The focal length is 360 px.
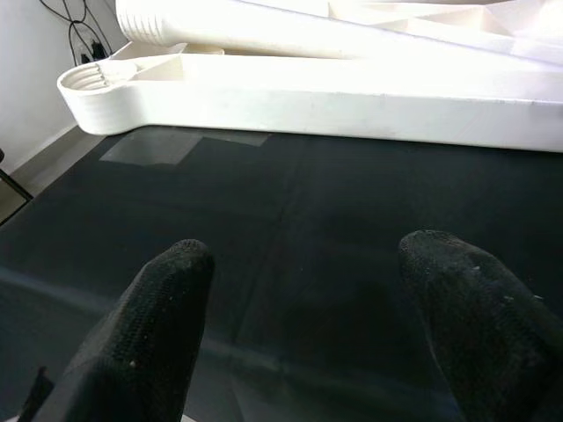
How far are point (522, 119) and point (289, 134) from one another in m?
0.168

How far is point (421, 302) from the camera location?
3.46 inches

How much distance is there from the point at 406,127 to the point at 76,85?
0.276 metres

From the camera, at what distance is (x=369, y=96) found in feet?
0.851

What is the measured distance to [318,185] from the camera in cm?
24.8

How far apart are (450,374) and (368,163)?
7.88 inches

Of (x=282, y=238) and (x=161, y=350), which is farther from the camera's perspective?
(x=282, y=238)

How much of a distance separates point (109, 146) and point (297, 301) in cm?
20.5

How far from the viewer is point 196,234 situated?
217 millimetres

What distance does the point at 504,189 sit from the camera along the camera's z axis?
0.244 m

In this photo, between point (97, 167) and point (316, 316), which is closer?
point (316, 316)

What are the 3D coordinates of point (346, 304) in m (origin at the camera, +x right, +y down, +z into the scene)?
(0.031, 0.048, 0.181)

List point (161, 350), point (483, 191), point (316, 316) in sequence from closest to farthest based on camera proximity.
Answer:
point (161, 350) → point (316, 316) → point (483, 191)

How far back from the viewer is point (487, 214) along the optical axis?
8.84 inches

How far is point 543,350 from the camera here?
57 mm

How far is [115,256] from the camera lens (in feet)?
0.678

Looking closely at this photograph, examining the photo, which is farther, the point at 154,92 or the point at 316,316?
the point at 154,92

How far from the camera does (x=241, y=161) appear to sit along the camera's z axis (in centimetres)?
26.9

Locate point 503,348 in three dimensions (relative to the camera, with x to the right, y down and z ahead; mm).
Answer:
(38, 24, 62)

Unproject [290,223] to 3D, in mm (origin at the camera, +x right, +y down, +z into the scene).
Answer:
(4, 9, 224)

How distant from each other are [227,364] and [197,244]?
9.5 cm

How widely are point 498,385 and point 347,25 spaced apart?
0.948 ft

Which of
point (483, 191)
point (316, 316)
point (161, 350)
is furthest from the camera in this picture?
point (483, 191)
